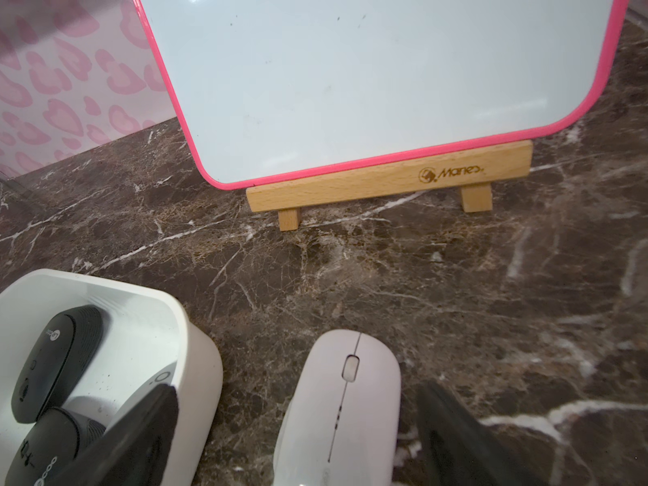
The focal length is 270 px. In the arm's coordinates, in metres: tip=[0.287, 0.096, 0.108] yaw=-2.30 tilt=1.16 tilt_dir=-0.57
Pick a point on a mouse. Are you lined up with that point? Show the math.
Mouse: pixel (336, 441)
Spot straight below the gripper: (335, 426)
Offset right in the image: about 0.000 m
Offset up in the image: about -0.006 m
Image right, in the arm's axes = (cos(yaw), sin(yaw)) = (cos(-2.30), sin(-2.30)) = (-0.666, -0.746)
Image up, in the arm's axes = (-sin(yaw), cos(yaw)) = (0.746, -0.666)
Move = offset right * image right + offset up * image up = 0.000 * (-0.666, -0.746) + (-0.006) * (0.746, -0.666) = (-0.004, 0.004) m
New position = tip + move = (0.287, 0.096) + (-0.004, 0.004) = (0.283, 0.100) m
Distance to move = sqrt((-0.004)^2 + 0.004^2) = 0.006 m
Lined up (within 0.02 m)? 0.006 < 0.02, so yes
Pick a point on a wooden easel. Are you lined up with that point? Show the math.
Wooden easel: pixel (466, 169)
Spot straight below the gripper: (335, 426)
Offset right in the image: about 0.102 m
Offset up in the image: about 0.125 m
Image right, in the arm's axes = (cos(yaw), sin(yaw)) = (cos(-2.30), sin(-2.30)) = (-0.666, -0.746)
Image up, in the arm's axes = (-sin(yaw), cos(yaw)) = (0.746, -0.666)
Move = offset right * image right + offset up * image up = 0.102 * (-0.666, -0.746) + 0.125 * (0.746, -0.666) = (0.025, -0.159) m
New position = tip + move = (0.287, 0.096) + (0.025, -0.159) = (0.312, -0.063) m
Distance to move = sqrt(0.025^2 + (-0.159)^2) = 0.161 m
Lined up (within 0.02 m)? 0.161 >= 0.02, so no
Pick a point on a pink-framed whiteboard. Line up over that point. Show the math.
Pink-framed whiteboard: pixel (309, 86)
Spot straight below the gripper: (335, 426)
Offset right in the image: about 0.017 m, ignoring height (the point only appears left of the landing spot because of the viewpoint)
Offset up in the image: about 0.181 m
Image right, in the arm's axes = (cos(yaw), sin(yaw)) = (cos(-2.30), sin(-2.30)) = (-0.666, -0.746)
Image up, in the arm's axes = (-sin(yaw), cos(yaw)) = (0.746, -0.666)
Move = offset right * image right + offset up * image up = 0.017 * (-0.666, -0.746) + 0.181 * (0.746, -0.666) = (0.124, -0.133) m
New position = tip + move = (0.287, 0.096) + (0.124, -0.133) = (0.411, -0.037) m
Distance to move = sqrt(0.124^2 + (-0.133)^2) = 0.182 m
Already lined up (within 0.02 m)? 0.182 >= 0.02, so no
